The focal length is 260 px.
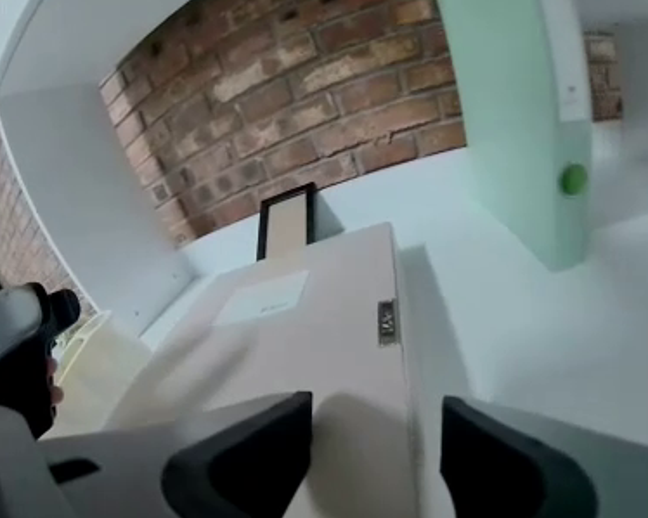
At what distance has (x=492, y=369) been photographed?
0.148m

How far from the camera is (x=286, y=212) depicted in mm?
456

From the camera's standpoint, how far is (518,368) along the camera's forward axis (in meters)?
0.138

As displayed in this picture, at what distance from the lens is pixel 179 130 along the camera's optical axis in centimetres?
53.6

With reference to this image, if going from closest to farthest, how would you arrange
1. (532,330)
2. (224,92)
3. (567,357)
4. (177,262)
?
1. (567,357)
2. (532,330)
3. (224,92)
4. (177,262)

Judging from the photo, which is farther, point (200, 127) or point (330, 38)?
point (200, 127)

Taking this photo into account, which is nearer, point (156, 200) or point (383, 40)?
point (383, 40)

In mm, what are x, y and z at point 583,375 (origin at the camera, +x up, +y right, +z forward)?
(-75, 161, 107)

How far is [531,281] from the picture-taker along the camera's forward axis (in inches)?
7.69

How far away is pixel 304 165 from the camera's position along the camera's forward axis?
0.518 metres

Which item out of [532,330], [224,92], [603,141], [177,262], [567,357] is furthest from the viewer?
[177,262]

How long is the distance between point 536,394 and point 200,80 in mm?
692

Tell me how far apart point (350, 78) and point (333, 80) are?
0.103ft

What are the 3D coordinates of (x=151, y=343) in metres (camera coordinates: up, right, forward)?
(-0.143, -0.307, 0.422)

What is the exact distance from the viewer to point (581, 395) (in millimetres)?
99

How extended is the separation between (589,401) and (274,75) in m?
0.609

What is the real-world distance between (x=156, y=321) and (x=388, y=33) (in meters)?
0.683

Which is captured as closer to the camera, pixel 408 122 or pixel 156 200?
pixel 408 122

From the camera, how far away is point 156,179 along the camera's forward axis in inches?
24.01

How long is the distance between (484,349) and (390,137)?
1.348 feet

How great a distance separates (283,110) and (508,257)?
461mm

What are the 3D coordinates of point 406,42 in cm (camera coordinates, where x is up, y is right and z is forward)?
(37.6, 12.5, 36.4)

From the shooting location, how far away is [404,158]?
0.463 m
